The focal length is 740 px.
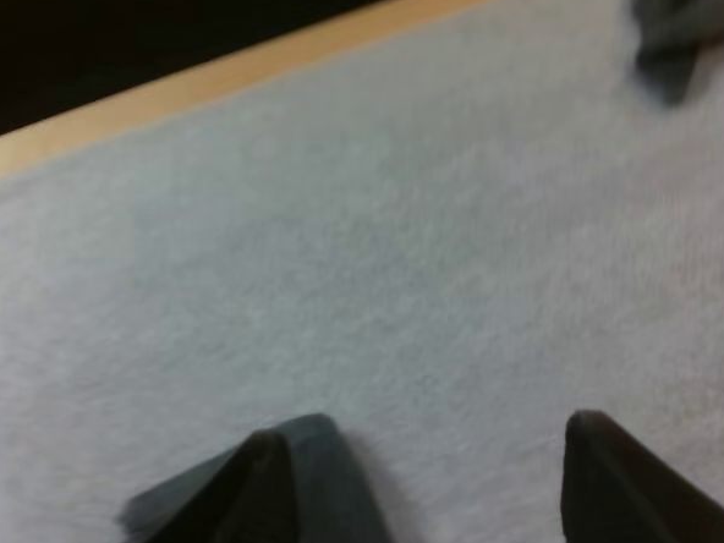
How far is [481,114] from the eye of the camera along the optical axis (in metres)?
0.589

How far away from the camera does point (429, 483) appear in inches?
16.94

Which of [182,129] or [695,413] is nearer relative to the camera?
[695,413]

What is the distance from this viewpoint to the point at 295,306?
0.512 metres

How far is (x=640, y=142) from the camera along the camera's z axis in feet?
1.815

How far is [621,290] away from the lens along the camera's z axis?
0.485m

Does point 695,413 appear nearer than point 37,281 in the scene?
Yes

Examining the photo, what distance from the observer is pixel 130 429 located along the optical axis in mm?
477

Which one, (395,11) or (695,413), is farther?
(395,11)

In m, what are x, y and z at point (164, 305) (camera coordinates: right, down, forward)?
(-0.138, 0.024, 0.526)

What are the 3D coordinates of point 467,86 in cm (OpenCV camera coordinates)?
(8.6, -15.0, 60.8)

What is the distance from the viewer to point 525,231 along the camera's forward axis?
1.710ft

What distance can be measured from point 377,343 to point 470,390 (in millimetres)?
69

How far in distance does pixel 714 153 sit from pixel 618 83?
0.097 m

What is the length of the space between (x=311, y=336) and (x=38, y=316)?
0.648 feet

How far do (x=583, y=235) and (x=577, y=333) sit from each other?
0.257 ft

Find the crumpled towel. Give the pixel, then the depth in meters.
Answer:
(695, 22), 0.549 meters

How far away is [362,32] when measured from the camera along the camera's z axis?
63.4 cm
